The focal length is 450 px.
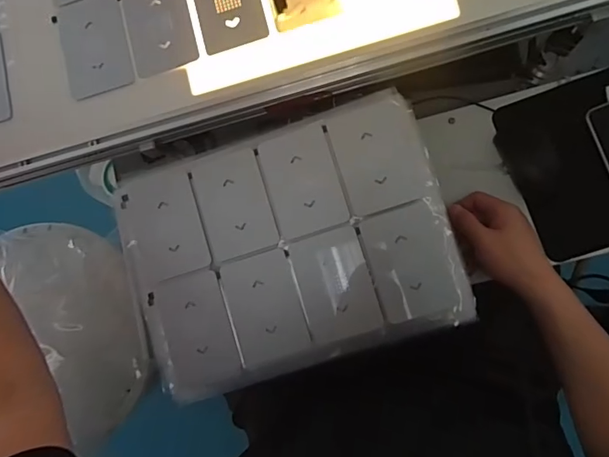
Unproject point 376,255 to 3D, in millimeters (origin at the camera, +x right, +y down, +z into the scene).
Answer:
(78, 29, 490)

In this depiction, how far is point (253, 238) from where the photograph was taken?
0.51m

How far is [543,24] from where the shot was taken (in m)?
0.46

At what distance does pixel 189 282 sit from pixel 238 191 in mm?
119

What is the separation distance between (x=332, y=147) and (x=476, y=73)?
0.913 ft

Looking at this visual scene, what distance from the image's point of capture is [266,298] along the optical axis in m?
0.51

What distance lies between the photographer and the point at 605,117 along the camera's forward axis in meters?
0.56

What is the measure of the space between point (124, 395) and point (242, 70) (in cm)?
63.2

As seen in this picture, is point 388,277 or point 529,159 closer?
point 388,277

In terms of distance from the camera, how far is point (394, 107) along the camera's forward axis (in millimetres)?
494

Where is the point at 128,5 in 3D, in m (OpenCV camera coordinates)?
(-0.206, -0.262, 0.525)

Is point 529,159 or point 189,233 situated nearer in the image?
point 189,233

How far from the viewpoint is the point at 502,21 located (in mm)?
462

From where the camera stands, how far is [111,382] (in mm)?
792

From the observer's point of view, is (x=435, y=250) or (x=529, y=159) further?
(x=529, y=159)

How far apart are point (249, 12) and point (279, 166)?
176 mm

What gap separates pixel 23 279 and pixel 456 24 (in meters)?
0.69

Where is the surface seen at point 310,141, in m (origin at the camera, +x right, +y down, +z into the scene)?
(0.007, -0.099, 0.508)

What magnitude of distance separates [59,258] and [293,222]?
0.43m

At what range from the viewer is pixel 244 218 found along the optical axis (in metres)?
0.52

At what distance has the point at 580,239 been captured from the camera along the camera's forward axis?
571 millimetres
